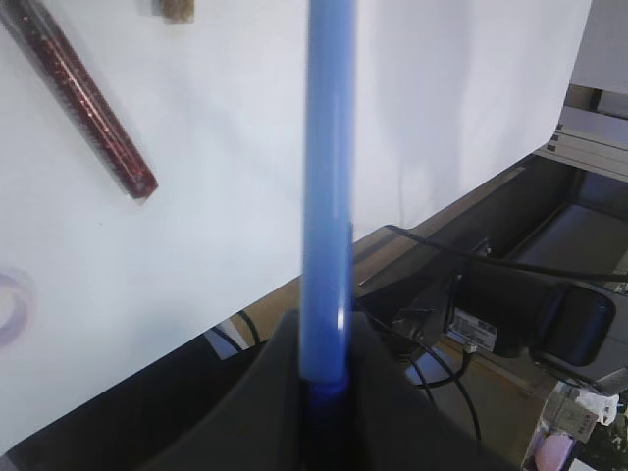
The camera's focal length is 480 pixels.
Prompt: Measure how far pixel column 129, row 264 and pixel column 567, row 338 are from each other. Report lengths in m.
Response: Around 0.419 m, point to point.

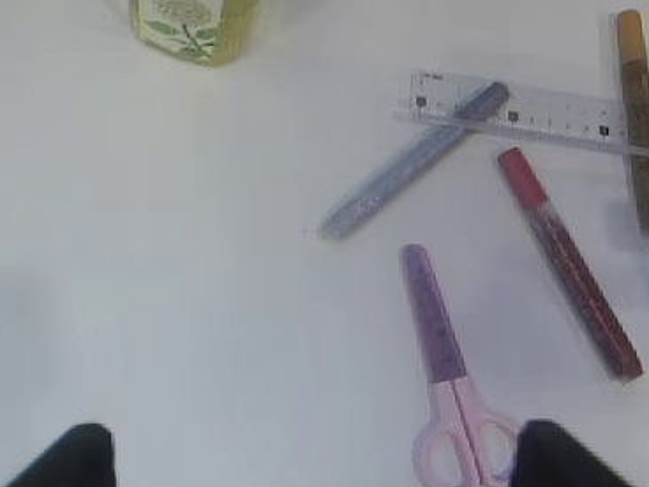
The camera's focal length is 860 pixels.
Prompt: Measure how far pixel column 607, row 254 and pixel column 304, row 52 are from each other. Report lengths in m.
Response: Around 0.190 m, point to point.

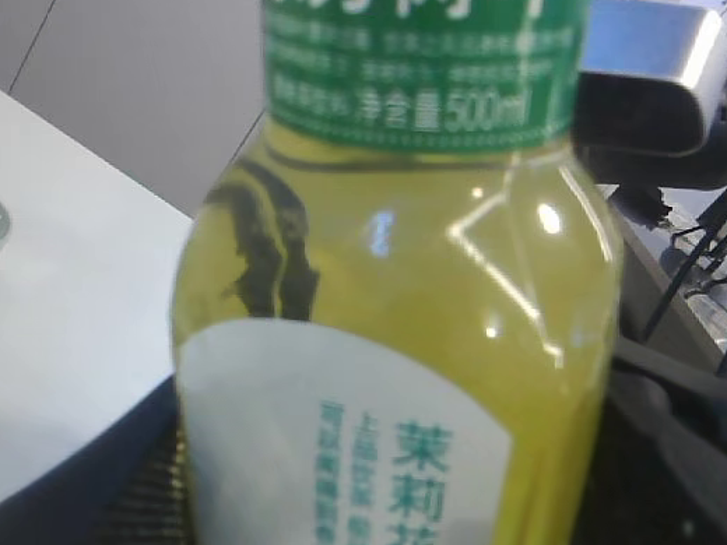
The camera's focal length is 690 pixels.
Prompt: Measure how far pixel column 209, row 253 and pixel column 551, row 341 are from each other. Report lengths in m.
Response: Around 0.044 m, point to point.

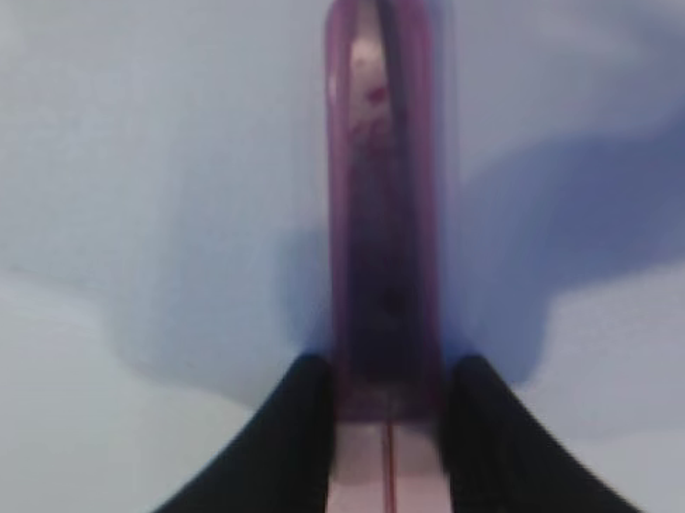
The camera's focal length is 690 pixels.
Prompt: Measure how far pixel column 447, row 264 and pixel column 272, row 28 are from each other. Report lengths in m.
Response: Around 0.045 m, point to point.

